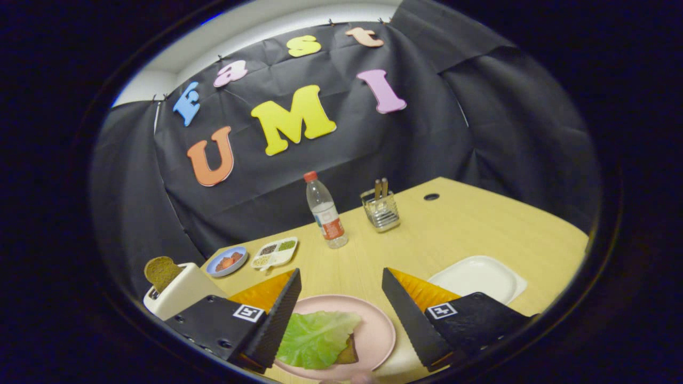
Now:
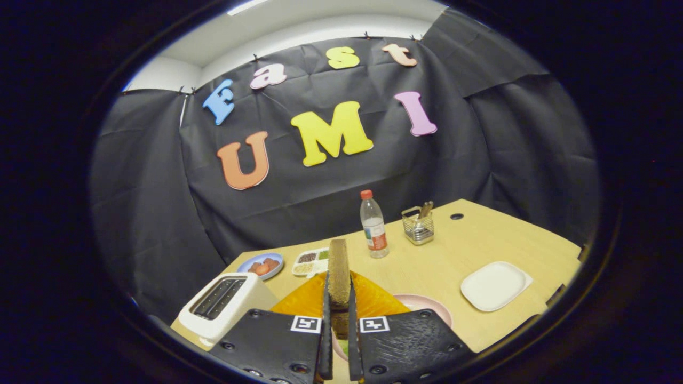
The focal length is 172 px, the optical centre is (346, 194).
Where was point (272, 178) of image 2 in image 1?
[238, 171]
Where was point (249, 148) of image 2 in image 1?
[215, 144]
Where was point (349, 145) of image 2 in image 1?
[310, 129]
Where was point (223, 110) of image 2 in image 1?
[190, 111]
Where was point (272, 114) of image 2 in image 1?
[234, 109]
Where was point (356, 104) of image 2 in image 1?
[316, 88]
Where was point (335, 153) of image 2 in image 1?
[296, 139]
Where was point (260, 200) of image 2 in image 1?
[229, 194]
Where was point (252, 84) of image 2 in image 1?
[215, 83]
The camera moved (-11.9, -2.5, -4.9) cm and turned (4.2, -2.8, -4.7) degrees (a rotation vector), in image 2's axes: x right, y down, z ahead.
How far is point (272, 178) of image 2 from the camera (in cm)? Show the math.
Match in image 1: (238, 171)
Lens distortion: too large to triangulate
Depth ~ 80.5 cm
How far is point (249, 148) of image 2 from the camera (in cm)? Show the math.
Match in image 1: (215, 144)
Lens distortion: too large to triangulate
Depth ~ 77.4 cm
